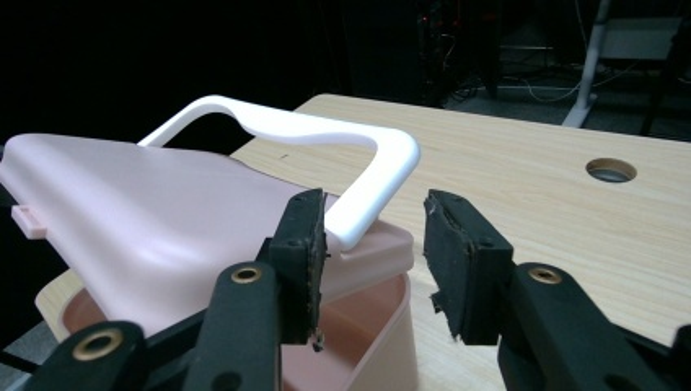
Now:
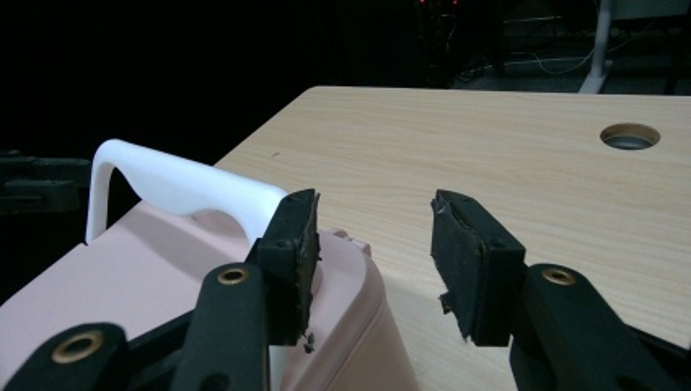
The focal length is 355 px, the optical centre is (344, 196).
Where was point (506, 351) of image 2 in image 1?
[495, 349]
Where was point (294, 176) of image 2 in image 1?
[302, 179]
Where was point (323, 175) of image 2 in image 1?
[330, 180]
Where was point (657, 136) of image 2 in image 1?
[634, 172]
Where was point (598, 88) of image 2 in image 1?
[582, 120]
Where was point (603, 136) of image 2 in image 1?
[588, 167]
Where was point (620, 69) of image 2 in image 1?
[602, 103]
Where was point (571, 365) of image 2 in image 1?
on the gripper
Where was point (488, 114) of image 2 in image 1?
[486, 138]
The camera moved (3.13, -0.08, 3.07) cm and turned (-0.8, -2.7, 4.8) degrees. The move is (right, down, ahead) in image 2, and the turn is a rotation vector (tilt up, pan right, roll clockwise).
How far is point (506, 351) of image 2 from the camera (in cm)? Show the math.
In image 1: (495, 349)
Lens distortion: small
Corrected for the turn = (495, 349) rotated by (0.8, 2.7, -4.8) degrees = (527, 332)
Disparity in x = 527 - 506 = 21 px
Pixels from centre = 527 - 344 = 183 px
Depth = (focal length * move right - pixels from centre * move ahead) / disparity = (355 * 3.13 - 183 * 3.07) / 21 = (1111.15 - 561.81) / 21 = 549.34 / 21 = 26.2 cm
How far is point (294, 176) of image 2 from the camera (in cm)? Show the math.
In image 1: (302, 179)
Lens distortion: small
Corrected for the turn = (302, 179) rotated by (0.8, 2.7, -4.8) degrees = (317, 177)
Disparity in x = 317 - 294 = 23 px
Pixels from centre = 317 - 344 = -27 px
Depth = (focal length * move right - pixels from centre * move ahead) / disparity = (355 * 3.13 - (-27) * 3.07) / 23 = (1111.15 - (-82.89)) / 23 = 1194.04 / 23 = 51.9 cm
